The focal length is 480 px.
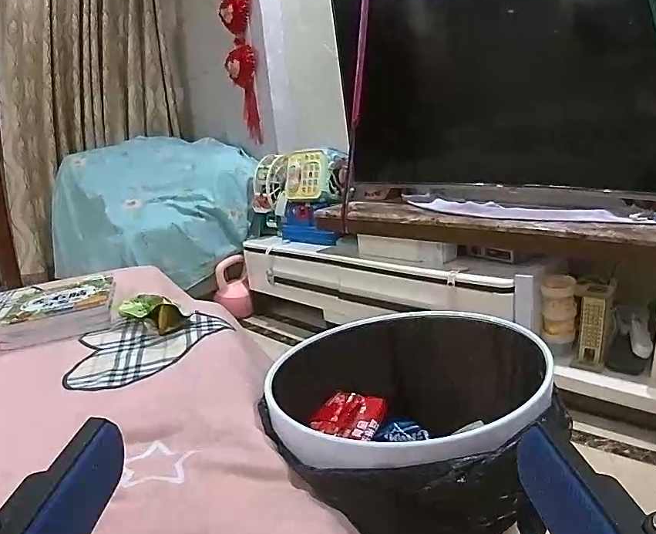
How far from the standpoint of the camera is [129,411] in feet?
1.118

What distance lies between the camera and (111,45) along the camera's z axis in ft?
7.613

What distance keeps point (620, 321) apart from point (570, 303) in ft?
0.651

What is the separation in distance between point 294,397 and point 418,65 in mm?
1226

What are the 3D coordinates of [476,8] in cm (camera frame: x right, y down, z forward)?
(40.8, -71.0, 112.4)

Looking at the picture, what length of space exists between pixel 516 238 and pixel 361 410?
2.716 ft

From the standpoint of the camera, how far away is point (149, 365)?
42.5 centimetres

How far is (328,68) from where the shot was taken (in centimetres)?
183.9

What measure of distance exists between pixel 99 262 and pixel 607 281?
72.19 inches

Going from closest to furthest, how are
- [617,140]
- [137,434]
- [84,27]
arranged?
[137,434]
[617,140]
[84,27]

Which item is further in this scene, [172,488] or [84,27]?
[84,27]

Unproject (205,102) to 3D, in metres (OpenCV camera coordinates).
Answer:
(-0.688, -0.936, 2.518)

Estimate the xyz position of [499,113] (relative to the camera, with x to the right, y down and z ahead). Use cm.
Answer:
(46.2, -41.7, 118.1)

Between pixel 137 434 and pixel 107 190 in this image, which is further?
pixel 107 190

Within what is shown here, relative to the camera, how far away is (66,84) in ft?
7.185

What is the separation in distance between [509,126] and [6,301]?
4.028ft

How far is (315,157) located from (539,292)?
95.8 centimetres

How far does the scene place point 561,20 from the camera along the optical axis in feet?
3.153

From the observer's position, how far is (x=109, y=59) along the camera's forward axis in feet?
7.656

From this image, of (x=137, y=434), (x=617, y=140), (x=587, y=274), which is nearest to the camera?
(x=137, y=434)

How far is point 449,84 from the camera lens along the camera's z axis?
49.68 inches

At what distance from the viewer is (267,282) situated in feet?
5.981

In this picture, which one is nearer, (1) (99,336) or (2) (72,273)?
(1) (99,336)
